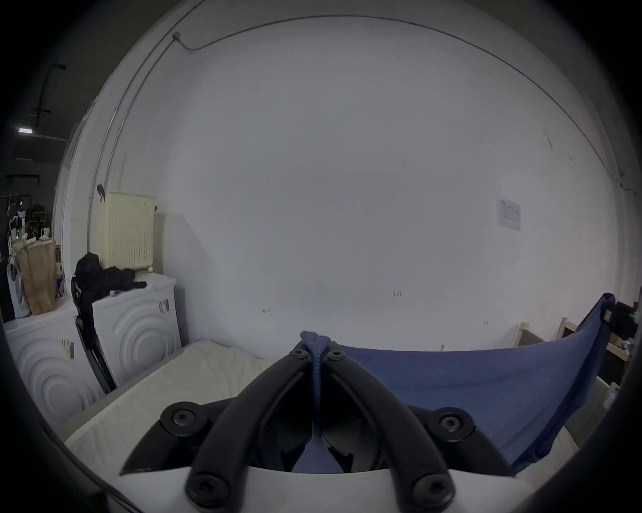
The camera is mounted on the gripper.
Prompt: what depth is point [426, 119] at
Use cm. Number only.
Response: 73.5

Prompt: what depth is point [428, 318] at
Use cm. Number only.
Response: 83.6

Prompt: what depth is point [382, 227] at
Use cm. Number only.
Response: 83.5

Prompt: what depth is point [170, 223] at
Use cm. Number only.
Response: 102.1

